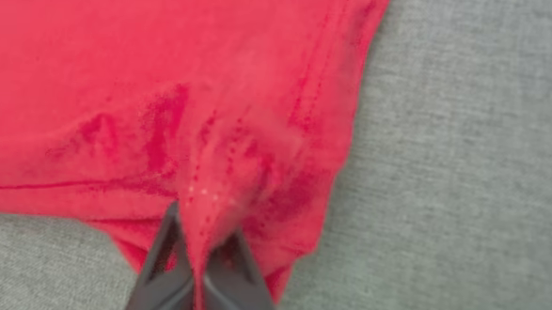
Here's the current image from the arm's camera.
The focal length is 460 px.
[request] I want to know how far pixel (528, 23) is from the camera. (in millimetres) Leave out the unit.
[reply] 154
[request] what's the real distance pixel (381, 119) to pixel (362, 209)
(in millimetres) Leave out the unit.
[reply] 28
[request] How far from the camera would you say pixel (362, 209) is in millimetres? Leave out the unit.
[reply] 138
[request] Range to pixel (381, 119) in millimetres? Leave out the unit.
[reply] 146
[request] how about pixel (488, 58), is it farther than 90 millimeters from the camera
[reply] yes
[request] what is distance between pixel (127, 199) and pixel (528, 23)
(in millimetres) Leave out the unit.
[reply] 131
